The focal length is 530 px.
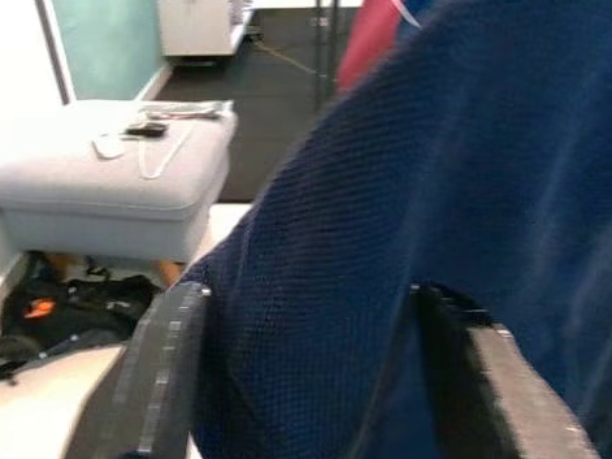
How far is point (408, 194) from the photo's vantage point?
8.6 centimetres

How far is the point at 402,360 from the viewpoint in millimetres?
97

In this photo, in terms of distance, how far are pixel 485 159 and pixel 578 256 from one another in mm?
41

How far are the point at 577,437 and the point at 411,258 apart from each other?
37 mm

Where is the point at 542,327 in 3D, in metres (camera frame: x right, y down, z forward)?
(0.054, 0.022, 0.122)

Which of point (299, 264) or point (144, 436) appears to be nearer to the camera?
point (144, 436)

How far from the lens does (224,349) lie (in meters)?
0.09

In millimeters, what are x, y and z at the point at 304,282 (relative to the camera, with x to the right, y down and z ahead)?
(0, 9, 87)

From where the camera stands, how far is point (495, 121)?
91 mm

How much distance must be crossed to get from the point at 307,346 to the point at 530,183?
52mm

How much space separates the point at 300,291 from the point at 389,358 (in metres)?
0.02

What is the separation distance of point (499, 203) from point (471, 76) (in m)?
0.03

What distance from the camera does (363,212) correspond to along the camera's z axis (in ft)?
0.28

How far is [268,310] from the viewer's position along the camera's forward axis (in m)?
0.09

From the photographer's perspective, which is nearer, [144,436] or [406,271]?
[144,436]

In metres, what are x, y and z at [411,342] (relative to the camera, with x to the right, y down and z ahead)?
(0.019, 0.021, 0.097)

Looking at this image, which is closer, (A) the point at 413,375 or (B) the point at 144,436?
(B) the point at 144,436

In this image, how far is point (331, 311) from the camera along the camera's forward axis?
3.48 inches

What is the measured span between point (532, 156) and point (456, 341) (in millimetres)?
38

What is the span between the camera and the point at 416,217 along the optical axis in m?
0.09

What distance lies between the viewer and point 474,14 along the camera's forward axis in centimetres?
7.9
